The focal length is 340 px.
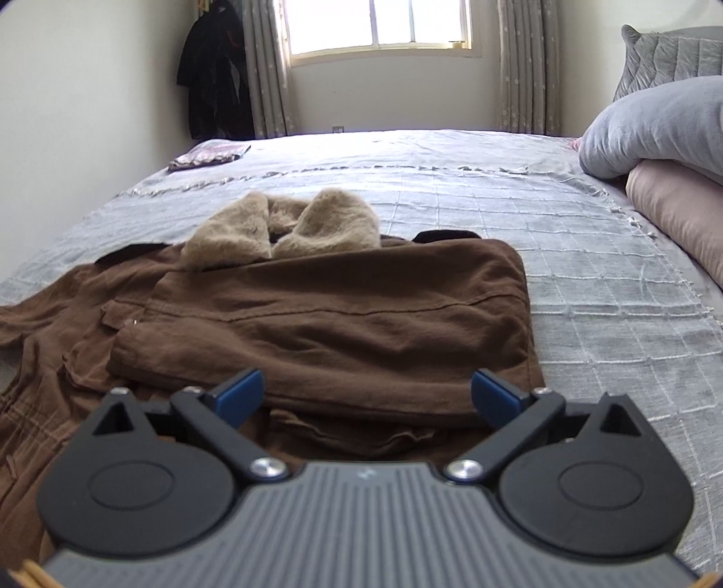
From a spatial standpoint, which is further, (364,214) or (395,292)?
(364,214)

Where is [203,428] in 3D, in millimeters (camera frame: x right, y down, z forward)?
(-38, 32, 68)

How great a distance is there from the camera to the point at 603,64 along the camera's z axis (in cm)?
115.4

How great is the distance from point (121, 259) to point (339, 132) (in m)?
2.096

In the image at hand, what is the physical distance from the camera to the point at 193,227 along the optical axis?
0.555 metres

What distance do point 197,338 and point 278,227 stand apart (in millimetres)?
221

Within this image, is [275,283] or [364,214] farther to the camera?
[364,214]

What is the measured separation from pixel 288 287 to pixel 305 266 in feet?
0.089

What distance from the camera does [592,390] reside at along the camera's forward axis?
215 mm

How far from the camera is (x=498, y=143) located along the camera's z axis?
1008mm

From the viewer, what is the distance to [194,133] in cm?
192.5

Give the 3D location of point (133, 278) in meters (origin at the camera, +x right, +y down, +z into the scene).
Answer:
(-0.307, -0.017, 0.368)

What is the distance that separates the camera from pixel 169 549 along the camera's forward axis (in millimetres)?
32

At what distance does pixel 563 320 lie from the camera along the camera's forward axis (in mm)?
287

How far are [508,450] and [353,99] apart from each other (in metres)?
2.422

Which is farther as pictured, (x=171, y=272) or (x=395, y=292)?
(x=171, y=272)

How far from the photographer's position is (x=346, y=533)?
1.61 inches

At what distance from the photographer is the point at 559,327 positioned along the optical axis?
0.917 ft

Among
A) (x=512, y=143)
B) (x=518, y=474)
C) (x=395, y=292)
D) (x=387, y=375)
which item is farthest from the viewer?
(x=512, y=143)

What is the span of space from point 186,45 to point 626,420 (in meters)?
2.550

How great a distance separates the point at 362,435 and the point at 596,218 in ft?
1.780

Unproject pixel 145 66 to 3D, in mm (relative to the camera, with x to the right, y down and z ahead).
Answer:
(-1341, -1378, 1364)

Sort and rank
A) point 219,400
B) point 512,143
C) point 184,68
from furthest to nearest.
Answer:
point 184,68 → point 512,143 → point 219,400
